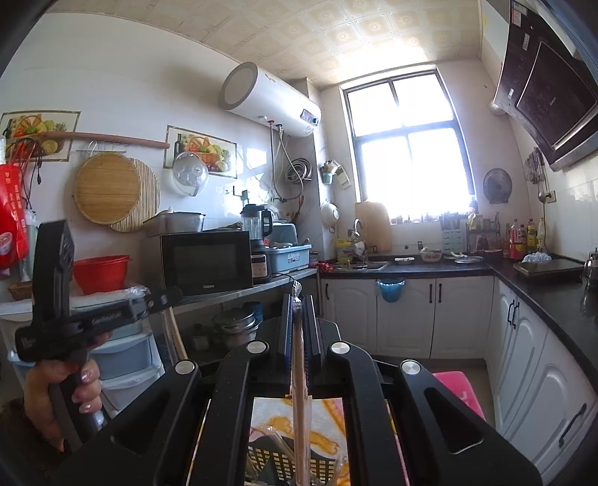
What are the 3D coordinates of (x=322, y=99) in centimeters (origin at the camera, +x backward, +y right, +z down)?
(-220.5, 29.1, -165.4)

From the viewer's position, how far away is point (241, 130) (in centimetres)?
161.3

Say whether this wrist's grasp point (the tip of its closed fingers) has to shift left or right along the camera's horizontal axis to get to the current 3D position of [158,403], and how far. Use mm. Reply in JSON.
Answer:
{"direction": "left", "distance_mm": 44}

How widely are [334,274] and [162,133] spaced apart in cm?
150.3

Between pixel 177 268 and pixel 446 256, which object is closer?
pixel 177 268

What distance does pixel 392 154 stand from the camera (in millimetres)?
1960

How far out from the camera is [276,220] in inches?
66.73

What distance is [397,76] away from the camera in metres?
1.789

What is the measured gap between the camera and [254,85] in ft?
3.988

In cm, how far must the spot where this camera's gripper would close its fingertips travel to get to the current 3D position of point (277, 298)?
176.6

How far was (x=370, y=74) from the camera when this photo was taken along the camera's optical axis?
1.865 metres

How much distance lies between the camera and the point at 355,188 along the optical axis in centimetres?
209.9

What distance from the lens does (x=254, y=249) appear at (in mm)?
1244

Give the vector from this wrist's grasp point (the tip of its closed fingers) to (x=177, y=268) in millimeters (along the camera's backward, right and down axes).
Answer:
(-693, -474, 51)

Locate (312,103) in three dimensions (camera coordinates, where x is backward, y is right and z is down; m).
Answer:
(-1.739, 0.138, -1.250)

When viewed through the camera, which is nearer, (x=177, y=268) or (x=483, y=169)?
(x=177, y=268)

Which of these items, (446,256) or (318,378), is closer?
(318,378)

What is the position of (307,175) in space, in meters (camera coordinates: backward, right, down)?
(-1.914, 0.086, -0.603)

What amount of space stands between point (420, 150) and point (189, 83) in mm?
2033

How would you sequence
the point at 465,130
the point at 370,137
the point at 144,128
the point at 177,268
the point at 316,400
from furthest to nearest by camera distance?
1. the point at 370,137
2. the point at 465,130
3. the point at 144,128
4. the point at 177,268
5. the point at 316,400

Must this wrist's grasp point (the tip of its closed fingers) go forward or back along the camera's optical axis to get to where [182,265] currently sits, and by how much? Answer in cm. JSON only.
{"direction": "forward", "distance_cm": 70.5}

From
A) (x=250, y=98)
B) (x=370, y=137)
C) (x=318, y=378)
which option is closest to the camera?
(x=318, y=378)

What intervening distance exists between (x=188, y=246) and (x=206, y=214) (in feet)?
1.872

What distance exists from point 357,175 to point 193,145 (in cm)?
154.0

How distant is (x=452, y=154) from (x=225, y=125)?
1.956 meters

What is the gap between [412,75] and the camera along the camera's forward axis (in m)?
1.703

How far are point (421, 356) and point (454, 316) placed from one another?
37.8cm
